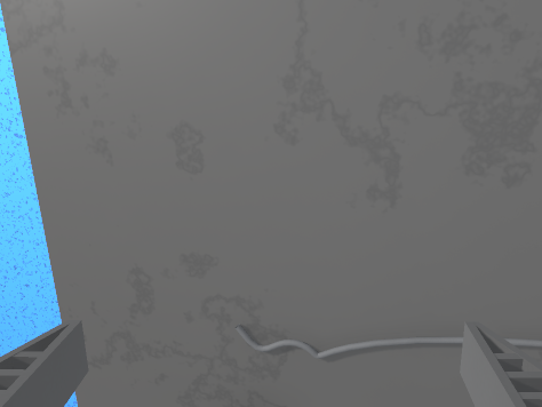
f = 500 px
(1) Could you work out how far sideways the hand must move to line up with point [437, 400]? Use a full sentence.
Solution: The TCP must translate sideways to align with point [437, 400], by 0.091 m right.
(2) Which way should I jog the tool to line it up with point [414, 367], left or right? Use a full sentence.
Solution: The side of the gripper that point [414, 367] is on is the right.
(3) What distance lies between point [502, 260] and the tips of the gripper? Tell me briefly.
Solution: Distance from the fingertips to point [502, 260]: 0.198 m.
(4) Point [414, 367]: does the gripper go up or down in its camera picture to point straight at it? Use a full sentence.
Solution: In my own camera frame, to point at point [414, 367] I have to go down.
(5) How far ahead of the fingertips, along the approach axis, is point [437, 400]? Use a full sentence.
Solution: Counting only the direction the gripper points, point [437, 400] is ahead of the jaw tips by 0.163 m.
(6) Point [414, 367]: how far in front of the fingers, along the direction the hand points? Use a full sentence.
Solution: Ignoring sideways offset, point [414, 367] is ahead of the fingertips along the gripper's pointing direction by 0.165 m.
